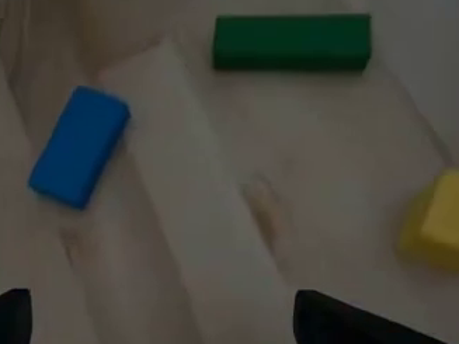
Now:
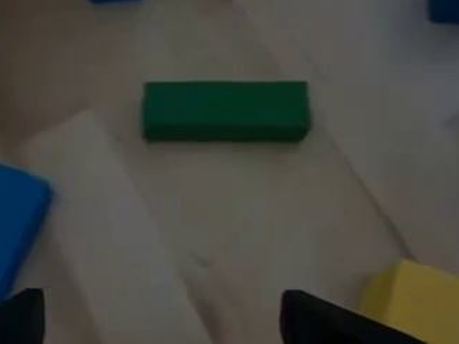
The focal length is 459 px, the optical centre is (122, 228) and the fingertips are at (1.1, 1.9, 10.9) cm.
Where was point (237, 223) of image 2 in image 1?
[296, 145]
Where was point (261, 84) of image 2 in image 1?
[327, 17]
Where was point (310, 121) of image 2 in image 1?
[371, 51]
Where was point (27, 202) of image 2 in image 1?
[107, 121]
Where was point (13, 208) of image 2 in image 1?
[96, 123]
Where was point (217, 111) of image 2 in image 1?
[283, 42]
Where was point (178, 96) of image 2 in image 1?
[248, 29]
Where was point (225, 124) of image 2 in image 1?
[290, 53]
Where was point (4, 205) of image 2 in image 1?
[89, 121]
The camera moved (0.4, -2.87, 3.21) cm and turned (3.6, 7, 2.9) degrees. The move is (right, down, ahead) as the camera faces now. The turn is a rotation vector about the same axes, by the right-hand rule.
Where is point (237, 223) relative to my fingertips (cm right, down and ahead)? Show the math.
Same point in image 1: (296, 145)
Lens distortion: small
Corrected for the turn = (296, 145) rotated by (-3.6, -7, -2.9) degrees = (230, 170)
Disparity in y = 170 - 223 = -53 px
Pixels from centre = 170 - 228 = -58 px
Depth = (focal length * move down - pixels from centre * move ahead) / disparity = (459 * (-2.87) - (-58) * 3.21) / (-53) = (-1317.33 - (-186.18)) / (-53) = -1131.15 / (-53) = 21.3 cm
Right of the camera = (x - centre x) * depth / focal length = (237 - 122) * 21.3 / 459 = 5.3 cm
Down from the camera = (y - centre y) * depth / focal length = (223 - 228) * 21.3 / 459 = -0.2 cm
Offset = (right, down, depth) - fingertips = (5.3, -0.2, 21.3) - (1.1, 1.9, 10.9) = (4.2, -2.1, 10.4) cm
Between the fingers? no
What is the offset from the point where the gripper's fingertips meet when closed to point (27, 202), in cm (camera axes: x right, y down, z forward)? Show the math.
Same point in image 1: (107, 121)
Lens distortion: small
Corrected for the turn = (107, 121) rotated by (-3.6, -7, -2.9) degrees = (46, 152)
Disparity in y = 152 - 202 = -50 px
Pixels from centre = 152 - 228 = -76 px
Depth = (focal length * move down - pixels from centre * move ahead) / disparity = (459 * (-2.87) - (-76) * 3.21) / (-50) = (-1317.33 - (-243.96)) / (-50) = -1073.37 / (-50) = 21.5 cm
Right of the camera = (x - centre x) * depth / focal length = (27 - 122) * 21.5 / 459 = -4.4 cm
Down from the camera = (y - centre y) * depth / focal length = (202 - 228) * 21.5 / 459 = -1.2 cm
Offset = (right, down, depth) - fingertips = (-4.4, -1.2, 21.5) - (1.1, 1.9, 10.9) = (-5.5, -3.1, 10.6) cm
Between the fingers? no
